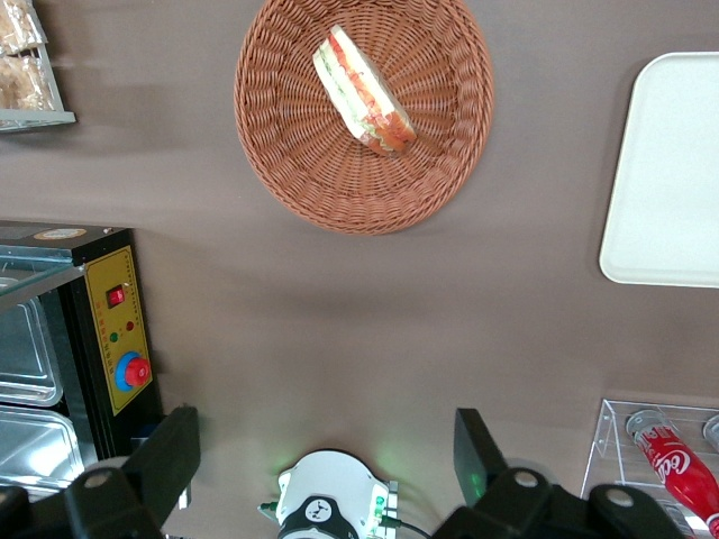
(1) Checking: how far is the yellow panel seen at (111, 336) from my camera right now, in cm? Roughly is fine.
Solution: 60
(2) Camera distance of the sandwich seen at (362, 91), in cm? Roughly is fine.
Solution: 43
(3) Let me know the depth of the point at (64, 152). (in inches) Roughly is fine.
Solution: 24
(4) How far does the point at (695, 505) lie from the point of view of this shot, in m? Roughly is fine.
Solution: 0.48
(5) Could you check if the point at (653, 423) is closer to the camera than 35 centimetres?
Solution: no
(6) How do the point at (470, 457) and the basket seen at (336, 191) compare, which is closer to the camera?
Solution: point at (470, 457)
